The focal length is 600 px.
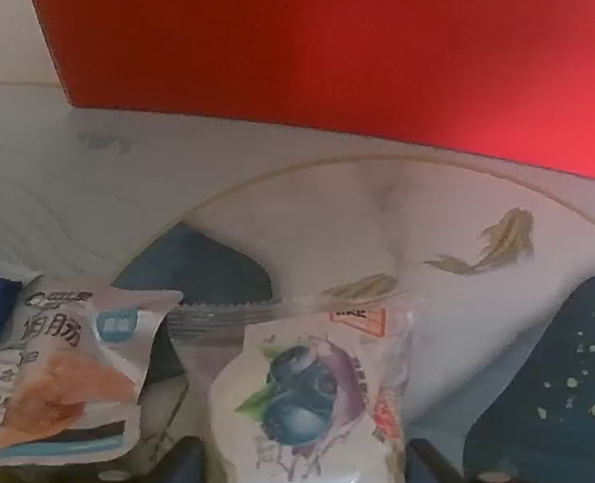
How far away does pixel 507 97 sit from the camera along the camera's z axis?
0.769 feet

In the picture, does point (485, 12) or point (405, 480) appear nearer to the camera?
point (405, 480)

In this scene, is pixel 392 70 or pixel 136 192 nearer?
pixel 392 70

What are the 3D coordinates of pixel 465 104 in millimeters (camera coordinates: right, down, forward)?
(70, -59, 244)

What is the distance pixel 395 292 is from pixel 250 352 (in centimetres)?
9.2

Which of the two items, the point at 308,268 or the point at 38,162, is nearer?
the point at 308,268

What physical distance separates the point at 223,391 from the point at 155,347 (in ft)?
0.265

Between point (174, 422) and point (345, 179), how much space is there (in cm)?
12.6

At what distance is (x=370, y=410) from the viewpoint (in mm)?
129

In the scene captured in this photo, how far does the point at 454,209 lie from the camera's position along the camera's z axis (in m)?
0.244

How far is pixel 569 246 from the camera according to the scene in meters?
0.230

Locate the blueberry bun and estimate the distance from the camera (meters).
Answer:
(301, 438), 0.127 meters

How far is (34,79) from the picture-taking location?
336mm

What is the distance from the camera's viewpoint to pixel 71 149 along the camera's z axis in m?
0.288

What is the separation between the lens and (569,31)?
200 mm

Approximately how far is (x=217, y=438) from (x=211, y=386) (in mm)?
14

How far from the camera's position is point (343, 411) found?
0.129m

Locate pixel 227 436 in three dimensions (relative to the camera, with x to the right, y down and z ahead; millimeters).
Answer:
(-16, 43, 129)
